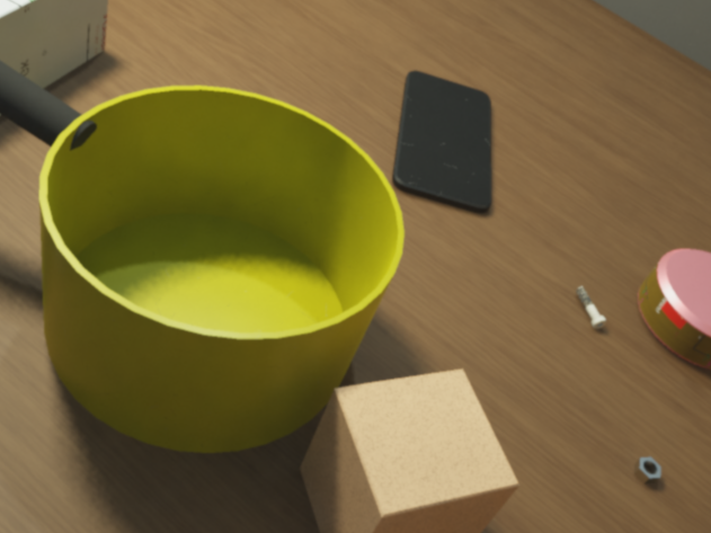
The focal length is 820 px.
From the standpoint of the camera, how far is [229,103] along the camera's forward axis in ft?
1.48

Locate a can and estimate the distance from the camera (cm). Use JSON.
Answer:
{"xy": [704, 309], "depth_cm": 52.5}

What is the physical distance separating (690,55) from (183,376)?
72.4 centimetres

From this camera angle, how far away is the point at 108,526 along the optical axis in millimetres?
368

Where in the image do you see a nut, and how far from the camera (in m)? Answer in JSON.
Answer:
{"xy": [650, 467], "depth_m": 0.466}

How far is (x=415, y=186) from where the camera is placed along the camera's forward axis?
0.57 metres

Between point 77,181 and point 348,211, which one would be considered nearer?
point 77,181

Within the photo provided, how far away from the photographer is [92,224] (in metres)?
0.46

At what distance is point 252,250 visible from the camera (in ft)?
1.63

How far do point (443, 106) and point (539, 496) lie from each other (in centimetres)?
33.3

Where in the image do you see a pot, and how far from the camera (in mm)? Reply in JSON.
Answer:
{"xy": [197, 252], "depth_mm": 484}

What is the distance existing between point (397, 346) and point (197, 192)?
0.15m

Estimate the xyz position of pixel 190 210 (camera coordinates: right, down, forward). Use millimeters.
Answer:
(-100, -34, 502)

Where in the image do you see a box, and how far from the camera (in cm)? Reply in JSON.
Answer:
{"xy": [24, 5], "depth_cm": 48.9}

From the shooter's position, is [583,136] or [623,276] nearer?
[623,276]

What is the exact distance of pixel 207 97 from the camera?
0.45 m

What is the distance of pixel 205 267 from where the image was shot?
18.80 inches

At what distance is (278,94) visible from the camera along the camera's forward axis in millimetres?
618

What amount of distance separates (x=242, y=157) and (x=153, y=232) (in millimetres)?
69

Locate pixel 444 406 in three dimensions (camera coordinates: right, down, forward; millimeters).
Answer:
(40, 63, 369)
